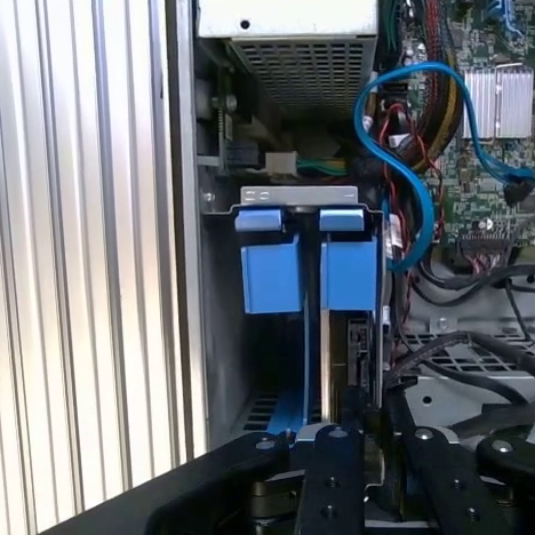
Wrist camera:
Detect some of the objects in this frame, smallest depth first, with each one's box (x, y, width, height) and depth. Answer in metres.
black cable: [391, 276, 137, 129], 0.224 m
silver heatsink: [463, 66, 71, 73], 0.288 m
black cable: [418, 247, 62, 43], 0.308 m

